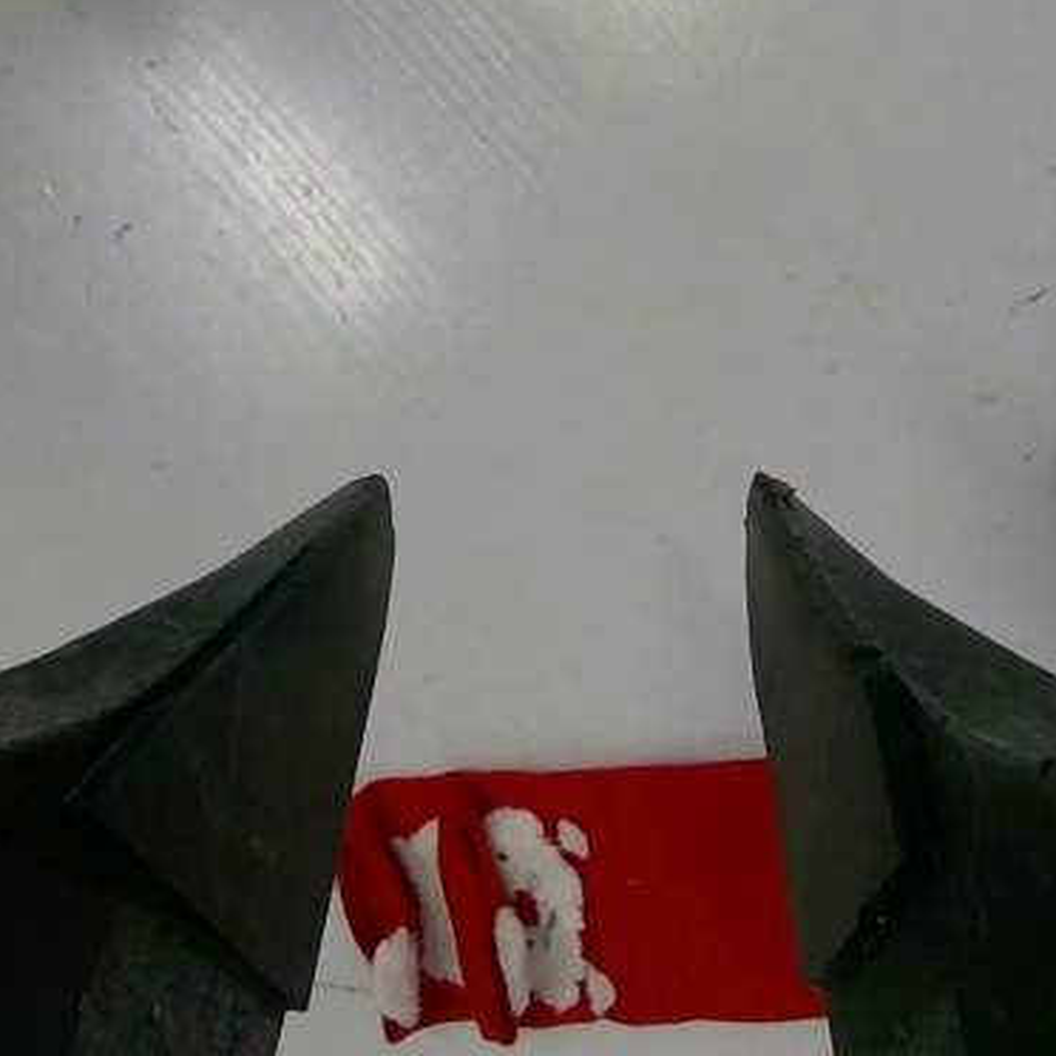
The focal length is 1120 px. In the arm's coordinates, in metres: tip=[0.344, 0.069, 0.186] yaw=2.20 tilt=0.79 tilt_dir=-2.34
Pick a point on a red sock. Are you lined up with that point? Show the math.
Red sock: pixel (515, 901)
Going straight down, the gripper lands at: (697, 373)
Error right in the image ~ -0.054 m
Error up in the image ~ -0.163 m
Image right, in the arm's axes = (cos(yaw), sin(yaw)) = (cos(2.20), sin(2.20)) = (-0.589, 0.808)
Image up, in the arm's axes = (-sin(yaw), cos(yaw)) = (-0.808, -0.589)
Move = error right * image right + error up * image up = -0.054 * (-0.589, 0.808) + (-0.163) * (-0.808, -0.589) = (0.164, 0.052) m
Target = tip + move = (0.344, 0.069) + (0.164, 0.052) = (0.508, 0.121) m
Length of the move = sqrt(0.164**2 + 0.052**2) = 0.172 m
Lined up (within 0.02 m)? 0.172 >= 0.02, so no
